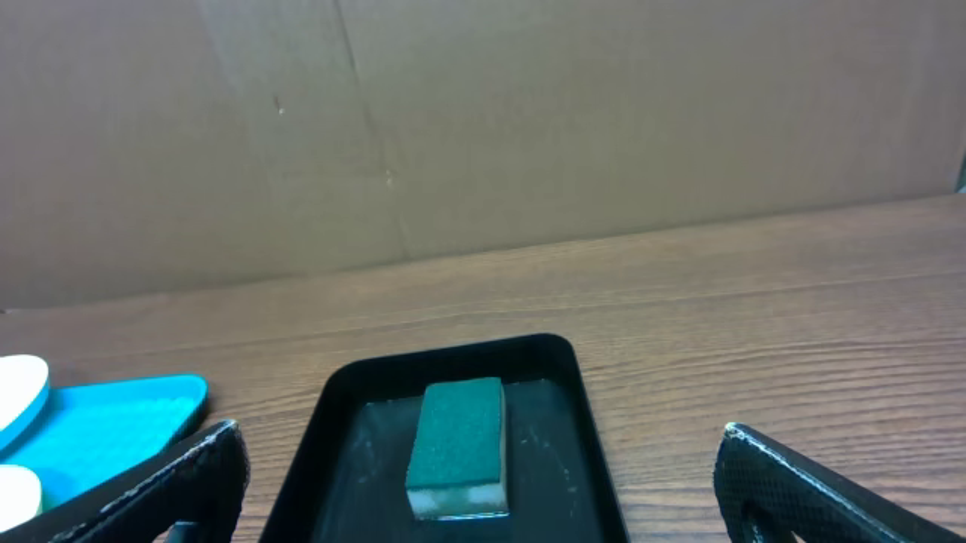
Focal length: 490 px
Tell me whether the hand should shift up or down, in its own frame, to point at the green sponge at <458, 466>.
down
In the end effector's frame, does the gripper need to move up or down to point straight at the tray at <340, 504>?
down
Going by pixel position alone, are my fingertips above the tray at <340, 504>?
Yes
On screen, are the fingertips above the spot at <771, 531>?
Yes
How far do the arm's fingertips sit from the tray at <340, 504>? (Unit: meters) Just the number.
0.26
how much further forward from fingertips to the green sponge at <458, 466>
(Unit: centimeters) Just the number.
14
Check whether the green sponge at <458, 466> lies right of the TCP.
No
